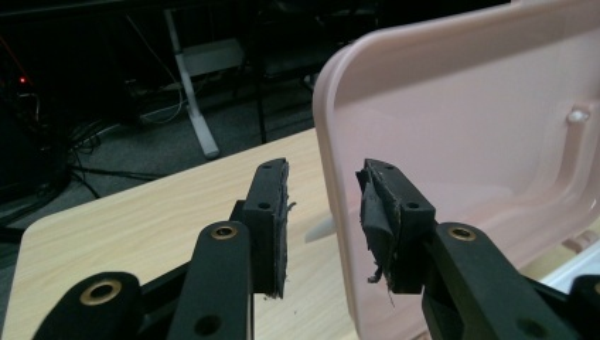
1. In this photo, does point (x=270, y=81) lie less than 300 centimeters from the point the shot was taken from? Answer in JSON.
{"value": true}
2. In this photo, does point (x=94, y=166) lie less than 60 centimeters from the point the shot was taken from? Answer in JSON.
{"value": false}
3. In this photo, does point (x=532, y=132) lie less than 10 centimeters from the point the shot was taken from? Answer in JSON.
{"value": false}
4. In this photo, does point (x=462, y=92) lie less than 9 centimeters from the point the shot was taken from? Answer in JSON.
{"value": false}
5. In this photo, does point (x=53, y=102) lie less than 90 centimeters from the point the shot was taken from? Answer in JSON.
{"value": false}
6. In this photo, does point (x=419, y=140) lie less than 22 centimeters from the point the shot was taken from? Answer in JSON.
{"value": true}
